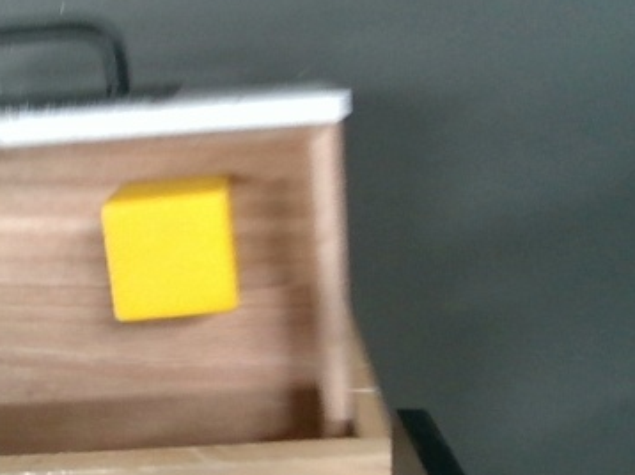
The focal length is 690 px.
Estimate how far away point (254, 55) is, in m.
0.42
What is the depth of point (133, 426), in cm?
32.6
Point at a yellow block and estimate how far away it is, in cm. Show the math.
Location: (169, 229)
Edges: (107, 254), (232, 242)
Size in the image = √((232 − 107)² + (254 − 242)²) = 126 px
Physical size ≈ 4.9 cm
Distance from the camera = focal length × physical size ÷ size in the image = 690 × 4.9 ÷ 126 = 26.8 cm
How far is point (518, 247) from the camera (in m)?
0.44
